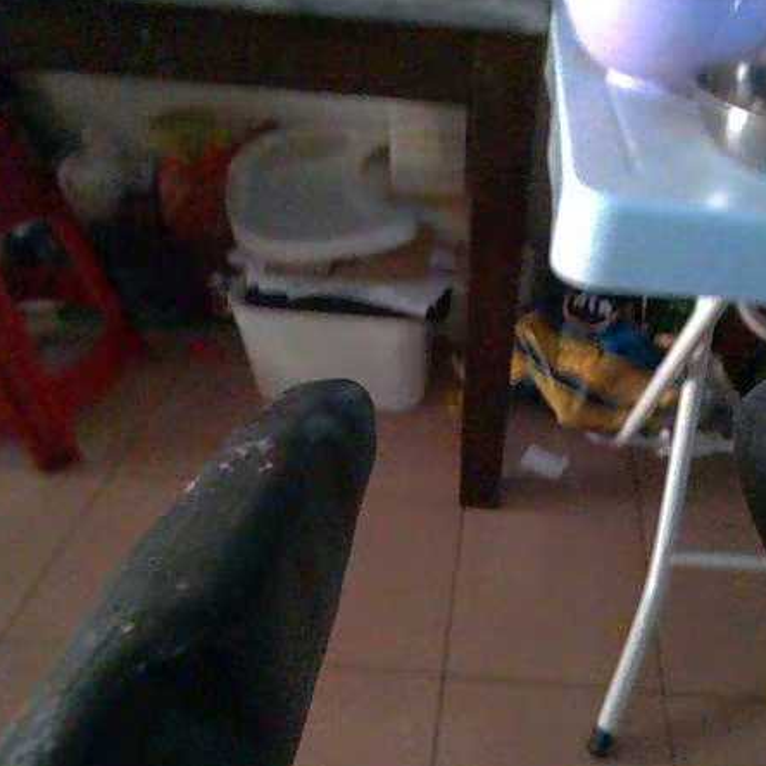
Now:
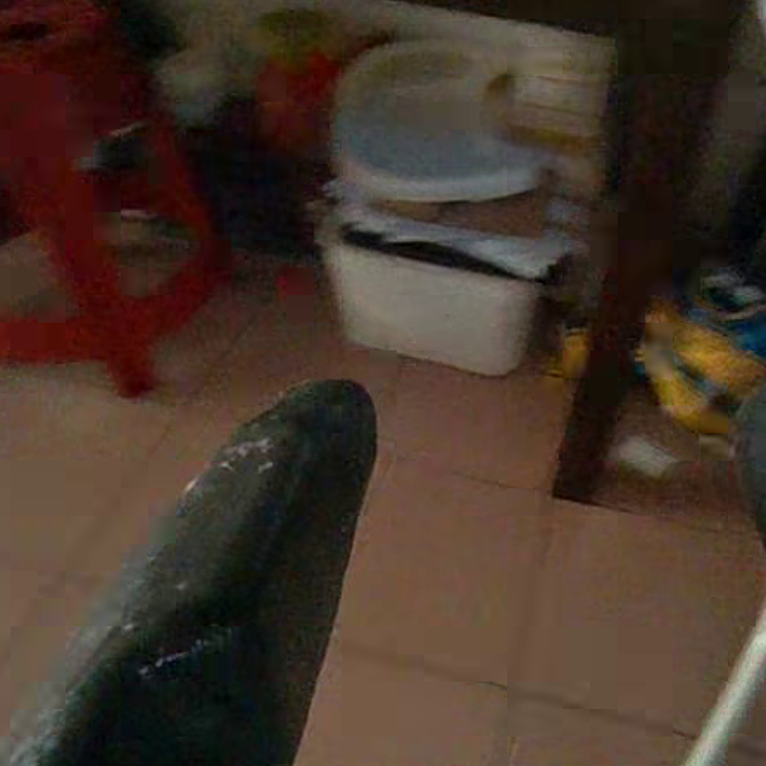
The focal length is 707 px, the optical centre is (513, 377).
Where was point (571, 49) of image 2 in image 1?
[432, 120]
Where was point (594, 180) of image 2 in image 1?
[465, 229]
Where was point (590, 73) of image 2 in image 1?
[450, 138]
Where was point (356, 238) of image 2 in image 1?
[259, 300]
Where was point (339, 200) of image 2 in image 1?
[240, 269]
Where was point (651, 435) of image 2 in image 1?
[544, 440]
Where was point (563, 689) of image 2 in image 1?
[487, 668]
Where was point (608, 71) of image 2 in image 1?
[464, 134]
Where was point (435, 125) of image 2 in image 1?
[321, 195]
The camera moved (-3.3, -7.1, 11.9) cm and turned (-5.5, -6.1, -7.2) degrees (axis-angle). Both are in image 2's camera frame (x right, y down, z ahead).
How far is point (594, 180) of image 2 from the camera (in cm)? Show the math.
In image 1: (465, 229)
Lens distortion: small
Without the rotation = (465, 229) rotated by (5.5, 6.1, 7.2) degrees = (564, 156)
Disparity in x = 564 - 594 = -30 px
Pixels from centre = 564 - 513 = 51 px
Depth = (focal length · move right - pixels from centre · move ahead) / disparity = (707 · (-3.3) - 51 · 11.9) / (-30) = (-2333.1 - 606.9) / (-30) = -2940 / (-30) = 98.0 cm
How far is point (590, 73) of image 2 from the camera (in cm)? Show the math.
In image 1: (450, 138)
Lens distortion: small
Without the rotation = (450, 138) rotated by (5.5, 6.1, 7.2) degrees = (560, 59)
Disparity in x = 560 - 590 = -30 px
Pixels from centre = 560 - 513 = 47 px
Depth = (focal length · move right - pixels from centre · move ahead) / disparity = (707 · (-3.3) - 47 · 11.9) / (-30) = (-2333.1 - 559.3) / (-30) = -2892.4 / (-30) = 96.4 cm
